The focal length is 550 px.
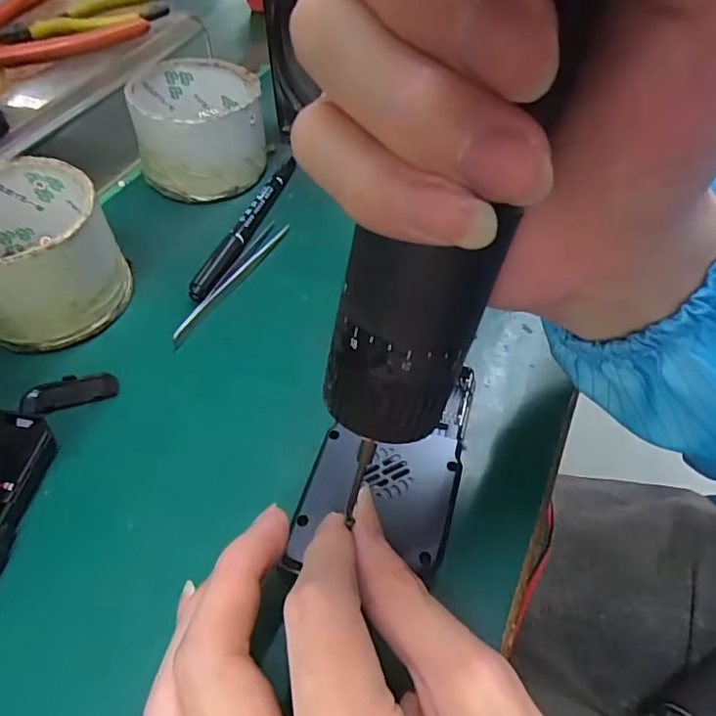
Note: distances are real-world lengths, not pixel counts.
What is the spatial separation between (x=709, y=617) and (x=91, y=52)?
52.5cm

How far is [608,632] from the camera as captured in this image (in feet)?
1.116

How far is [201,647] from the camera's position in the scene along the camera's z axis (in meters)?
0.138

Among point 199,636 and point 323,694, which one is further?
point 199,636

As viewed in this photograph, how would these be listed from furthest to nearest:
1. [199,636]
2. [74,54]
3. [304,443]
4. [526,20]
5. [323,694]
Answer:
[74,54] > [304,443] > [199,636] > [323,694] > [526,20]

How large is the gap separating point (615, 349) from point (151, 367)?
0.214 meters

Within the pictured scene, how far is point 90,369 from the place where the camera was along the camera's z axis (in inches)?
10.78

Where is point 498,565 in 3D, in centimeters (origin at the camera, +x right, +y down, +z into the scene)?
(5.9, 8.8, 23.1)

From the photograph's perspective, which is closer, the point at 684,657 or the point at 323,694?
the point at 323,694

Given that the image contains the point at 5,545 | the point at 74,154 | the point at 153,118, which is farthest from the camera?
the point at 74,154

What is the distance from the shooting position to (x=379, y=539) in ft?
0.579

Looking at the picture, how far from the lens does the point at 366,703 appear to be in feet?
0.392

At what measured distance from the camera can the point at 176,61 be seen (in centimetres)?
36.1

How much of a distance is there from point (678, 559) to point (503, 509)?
0.187m

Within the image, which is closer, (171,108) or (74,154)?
(171,108)

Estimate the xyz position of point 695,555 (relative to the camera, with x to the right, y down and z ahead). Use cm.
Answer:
(21.5, 12.5, 34.8)

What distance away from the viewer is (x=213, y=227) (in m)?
0.335

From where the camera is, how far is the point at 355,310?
0.127m

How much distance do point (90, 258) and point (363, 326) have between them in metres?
0.197

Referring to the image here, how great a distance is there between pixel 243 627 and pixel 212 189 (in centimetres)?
28.1

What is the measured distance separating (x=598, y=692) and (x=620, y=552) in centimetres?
8.6

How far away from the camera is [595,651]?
13.45 inches

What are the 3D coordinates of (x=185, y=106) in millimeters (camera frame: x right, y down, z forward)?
(-119, -174, 379)
